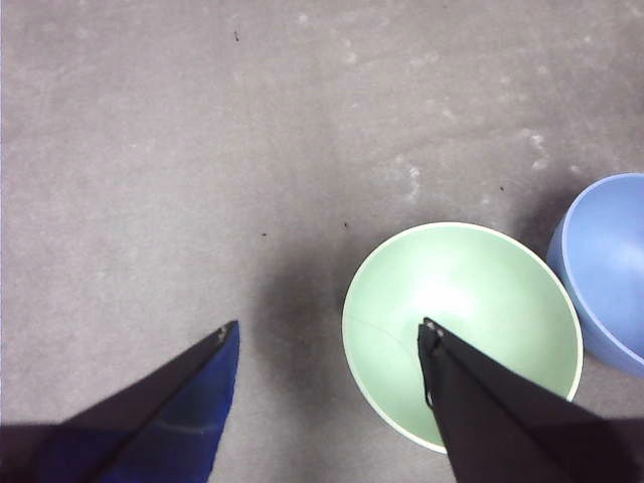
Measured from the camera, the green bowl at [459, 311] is 36.6 cm away.
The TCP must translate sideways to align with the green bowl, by 10.4 cm right.
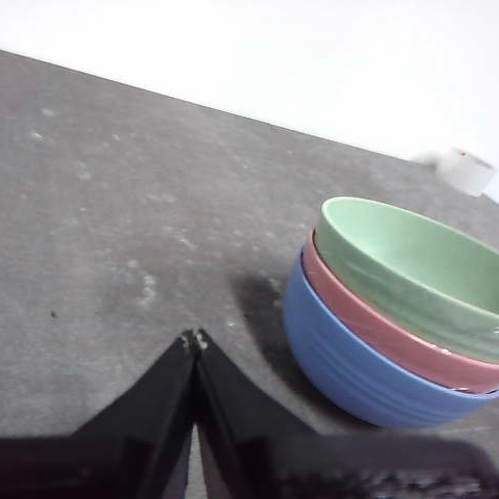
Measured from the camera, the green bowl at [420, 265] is 36.0 cm away.
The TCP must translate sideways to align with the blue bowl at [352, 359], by 8.9 cm right.
